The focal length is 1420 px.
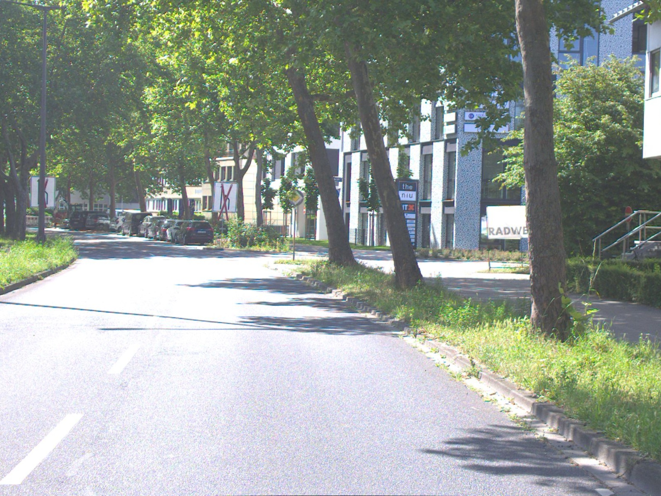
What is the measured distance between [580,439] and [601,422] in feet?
0.73

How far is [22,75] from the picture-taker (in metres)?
67.0

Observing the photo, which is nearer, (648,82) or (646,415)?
(646,415)

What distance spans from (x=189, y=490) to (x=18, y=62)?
61.8 m

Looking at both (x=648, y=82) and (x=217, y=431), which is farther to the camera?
(x=648, y=82)

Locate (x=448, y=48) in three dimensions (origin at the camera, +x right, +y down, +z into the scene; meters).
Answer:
(2.15, -3.59, 25.66)

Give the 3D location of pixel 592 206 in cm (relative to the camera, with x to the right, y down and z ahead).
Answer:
(982, -154, 5311)

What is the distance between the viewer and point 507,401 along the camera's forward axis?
12868mm

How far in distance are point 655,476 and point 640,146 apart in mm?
44043

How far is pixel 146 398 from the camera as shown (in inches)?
492

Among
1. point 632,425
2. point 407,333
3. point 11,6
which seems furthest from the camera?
point 11,6

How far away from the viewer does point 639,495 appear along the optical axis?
8424 mm

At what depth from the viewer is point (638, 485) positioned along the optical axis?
8.59 meters

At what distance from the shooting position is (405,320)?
21904mm

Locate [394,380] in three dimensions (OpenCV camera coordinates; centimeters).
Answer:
(66, 133, 1443)

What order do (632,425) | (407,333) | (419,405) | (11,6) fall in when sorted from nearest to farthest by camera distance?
(632,425) < (419,405) < (407,333) < (11,6)

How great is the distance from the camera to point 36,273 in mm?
34511

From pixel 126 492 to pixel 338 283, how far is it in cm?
2702

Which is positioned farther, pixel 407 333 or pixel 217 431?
pixel 407 333

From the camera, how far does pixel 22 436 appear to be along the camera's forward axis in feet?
33.4

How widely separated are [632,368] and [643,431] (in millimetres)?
4279

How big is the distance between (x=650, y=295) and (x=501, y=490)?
73.5 feet

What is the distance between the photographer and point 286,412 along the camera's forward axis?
11.9 metres
